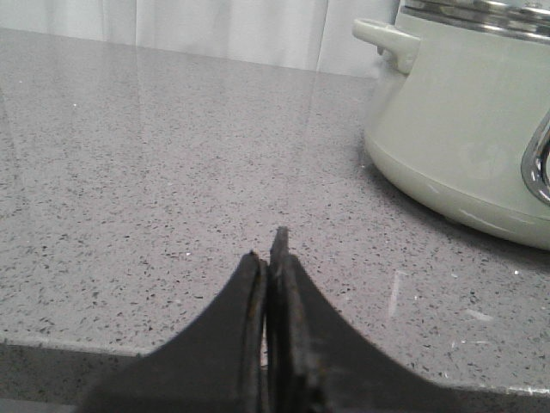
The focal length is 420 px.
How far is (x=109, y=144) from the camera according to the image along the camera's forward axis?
36.4 cm

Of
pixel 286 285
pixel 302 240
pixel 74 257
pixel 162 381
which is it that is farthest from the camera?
pixel 302 240

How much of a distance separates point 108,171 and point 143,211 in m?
0.065

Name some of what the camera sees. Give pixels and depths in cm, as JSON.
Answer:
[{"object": "pot", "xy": [464, 120], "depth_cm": 26.8}]

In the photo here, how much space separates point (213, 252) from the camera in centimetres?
24.6

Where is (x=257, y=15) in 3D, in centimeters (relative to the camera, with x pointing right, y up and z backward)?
(-3.1, 29.3, -72.0)

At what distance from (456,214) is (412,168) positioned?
0.140 feet

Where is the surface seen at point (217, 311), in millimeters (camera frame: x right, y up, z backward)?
(-12, -25, -86)

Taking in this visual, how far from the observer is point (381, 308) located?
222 millimetres

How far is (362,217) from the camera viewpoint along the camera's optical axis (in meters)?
0.305

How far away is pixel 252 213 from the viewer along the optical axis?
29.0 centimetres

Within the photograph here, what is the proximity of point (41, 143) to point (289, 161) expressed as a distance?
0.677 feet

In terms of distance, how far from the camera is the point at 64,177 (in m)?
0.302

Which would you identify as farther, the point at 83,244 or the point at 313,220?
the point at 313,220

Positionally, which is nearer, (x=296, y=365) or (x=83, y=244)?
(x=296, y=365)

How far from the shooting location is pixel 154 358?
6.6 centimetres

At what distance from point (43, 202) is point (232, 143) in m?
0.176

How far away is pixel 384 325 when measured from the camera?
0.694 feet
